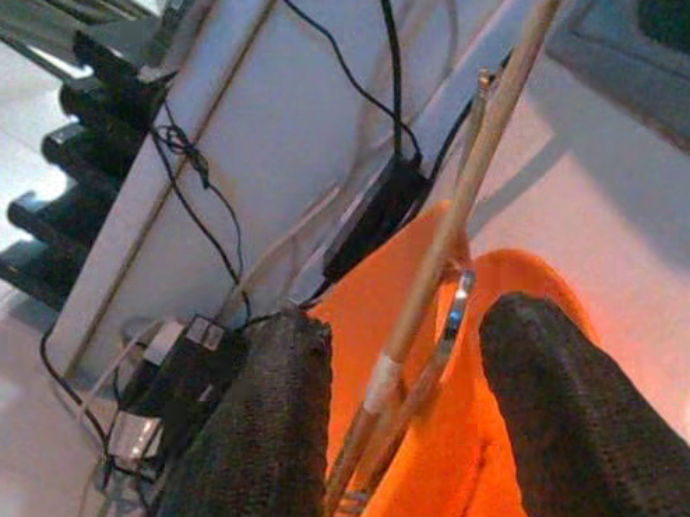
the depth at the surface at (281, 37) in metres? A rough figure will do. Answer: Maybe 0.49 metres.
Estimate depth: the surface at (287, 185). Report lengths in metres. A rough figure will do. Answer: About 0.56 metres from the camera.
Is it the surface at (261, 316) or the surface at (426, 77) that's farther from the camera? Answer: The surface at (261, 316) is farther.
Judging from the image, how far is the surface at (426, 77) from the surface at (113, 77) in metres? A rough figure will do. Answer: That's roughly 0.31 metres.
